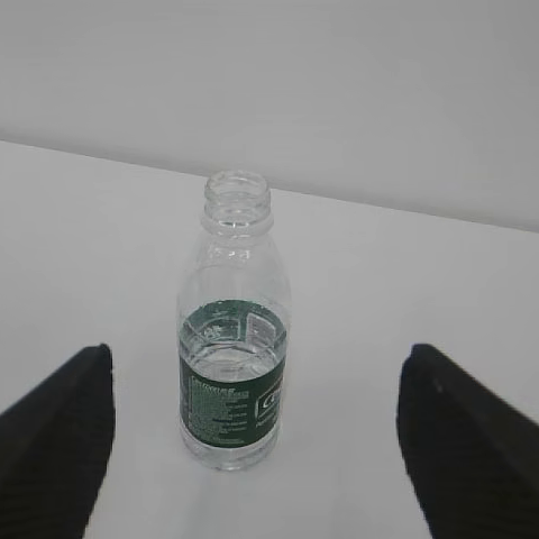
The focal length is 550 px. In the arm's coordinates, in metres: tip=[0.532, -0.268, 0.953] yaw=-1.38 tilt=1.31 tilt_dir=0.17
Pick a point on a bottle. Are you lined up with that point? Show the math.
Bottle: pixel (235, 297)
Spot straight below the gripper: below the image
Error right in the image ≈ 0.000 m
Error up in the image ≈ 0.108 m
Image right, in the arm's axes = (cos(yaw), sin(yaw)) = (cos(-1.38), sin(-1.38)) = (0.190, -0.982)
Image up, in the arm's axes = (-sin(yaw), cos(yaw)) = (0.982, 0.190)
Move = error right × image right + error up × image up = 0.000 × (0.190, -0.982) + 0.108 × (0.982, 0.190) = (0.106, 0.021) m
Goal = tip + move = (0.532, -0.268) + (0.106, 0.021) = (0.638, -0.247) m
Distance to move = √(0.106² + 0.021²) = 0.108 m
Lined up (within 0.02 m)? 0.108 ≥ 0.02, so no
